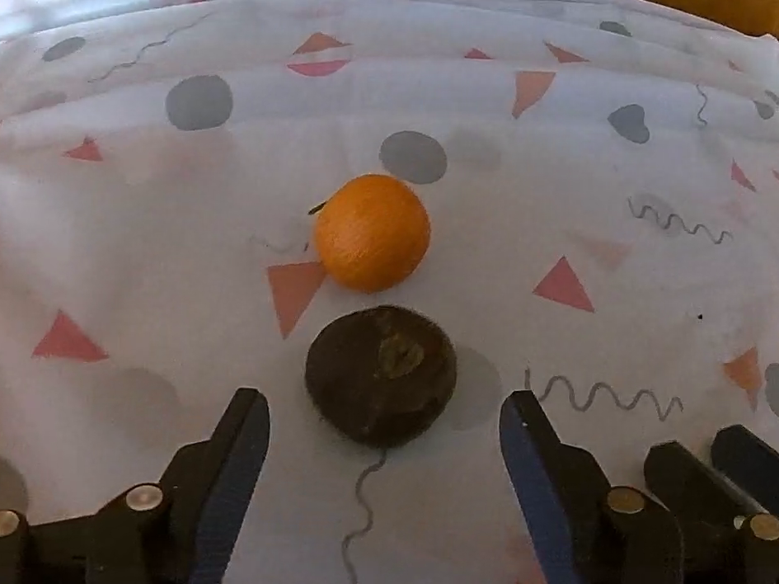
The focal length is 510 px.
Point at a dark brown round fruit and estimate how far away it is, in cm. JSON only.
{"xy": [382, 387], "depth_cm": 13.2}
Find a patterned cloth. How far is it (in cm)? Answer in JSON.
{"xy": [634, 201], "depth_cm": 22.6}
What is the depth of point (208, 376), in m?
0.146
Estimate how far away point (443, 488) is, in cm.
13.5
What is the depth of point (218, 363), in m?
0.150
